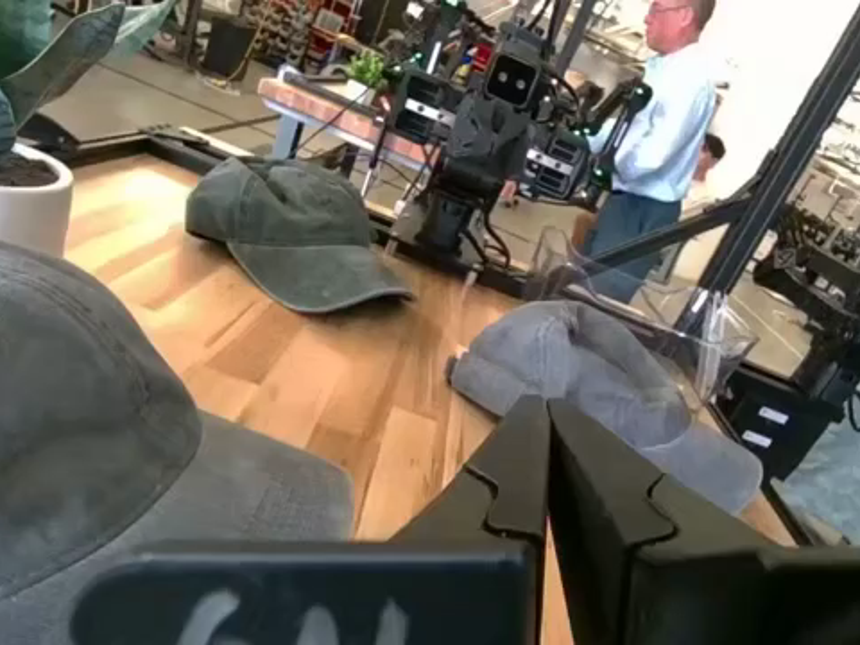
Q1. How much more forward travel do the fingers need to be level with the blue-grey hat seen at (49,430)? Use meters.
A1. 0.078 meters

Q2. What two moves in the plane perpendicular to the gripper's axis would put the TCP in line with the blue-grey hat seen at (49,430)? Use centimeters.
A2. Left: 16.8 centimeters; down: 4.7 centimeters

